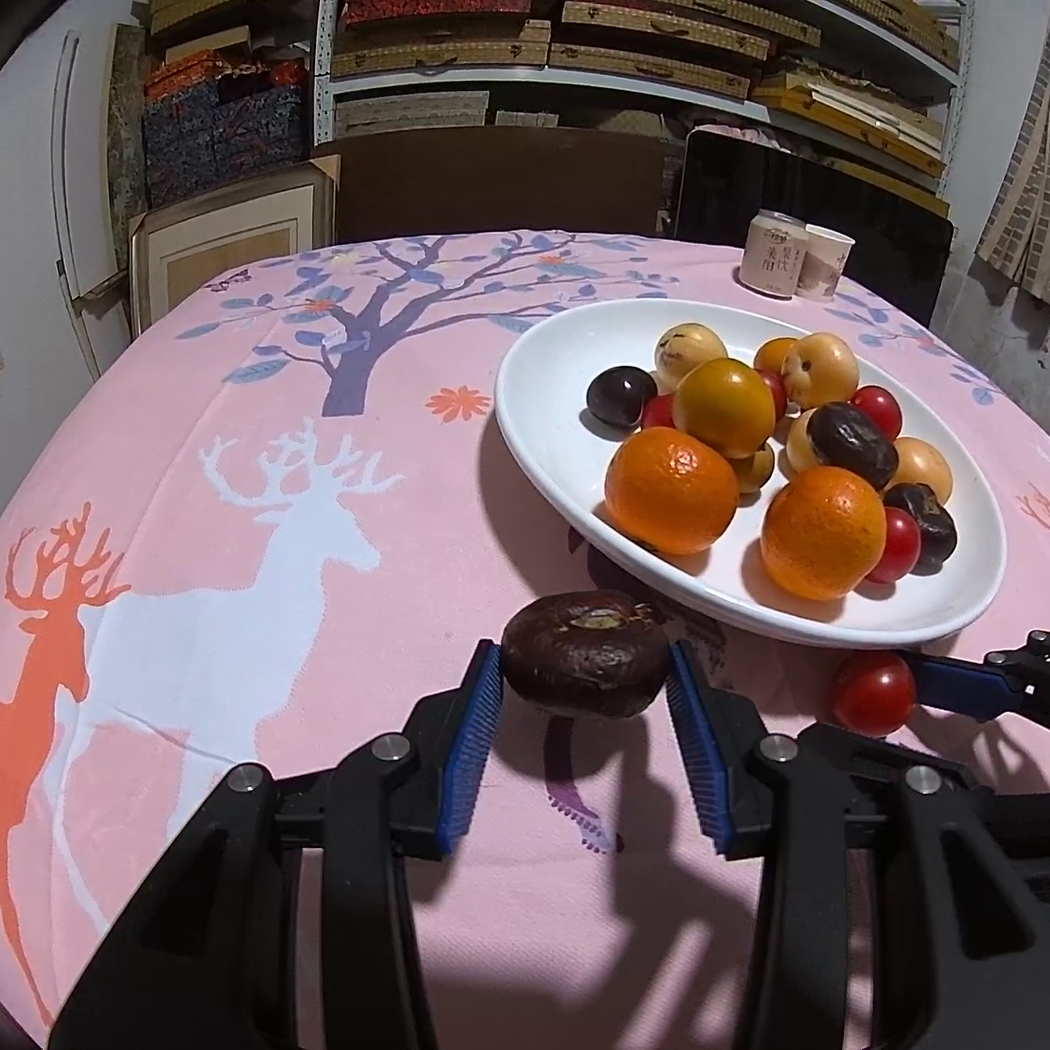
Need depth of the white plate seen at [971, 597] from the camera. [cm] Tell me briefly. Roughly 14.6 centimetres.
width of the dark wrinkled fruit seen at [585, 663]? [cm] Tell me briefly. 4.0 centimetres wide.
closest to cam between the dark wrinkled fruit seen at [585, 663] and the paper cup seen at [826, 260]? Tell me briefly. The dark wrinkled fruit is closer.
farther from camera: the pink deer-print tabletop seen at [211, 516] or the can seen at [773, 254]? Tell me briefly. That's the can.
